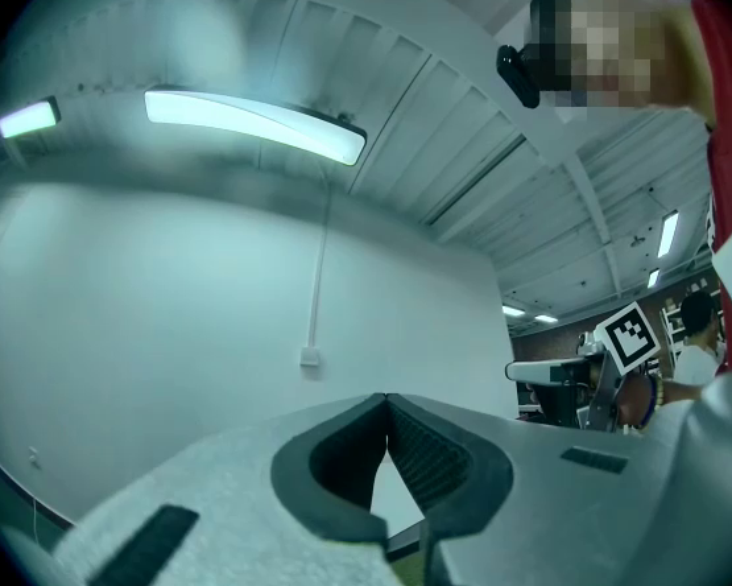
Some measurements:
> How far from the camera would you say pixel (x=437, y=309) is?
1.49 meters.
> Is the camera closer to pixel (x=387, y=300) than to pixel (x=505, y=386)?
Yes.
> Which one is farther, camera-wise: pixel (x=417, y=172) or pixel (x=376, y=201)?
Pixel (x=376, y=201).
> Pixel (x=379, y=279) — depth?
1.37 meters.
